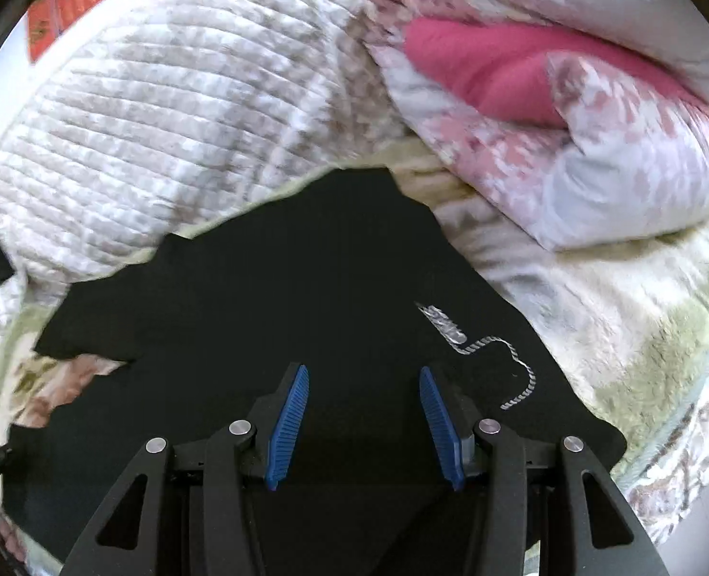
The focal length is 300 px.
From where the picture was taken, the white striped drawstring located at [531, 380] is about 10.8 centimetres away.
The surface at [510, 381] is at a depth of 11.0 centimetres.
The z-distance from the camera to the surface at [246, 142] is 39.2 centimetres.
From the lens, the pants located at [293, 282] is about 21.0 centimetres away.
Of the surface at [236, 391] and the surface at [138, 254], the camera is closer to the surface at [236, 391].
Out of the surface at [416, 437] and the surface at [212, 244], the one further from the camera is the surface at [212, 244].
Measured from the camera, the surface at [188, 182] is 38.6 centimetres away.
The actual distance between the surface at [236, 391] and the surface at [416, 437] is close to 10.9 centimetres.
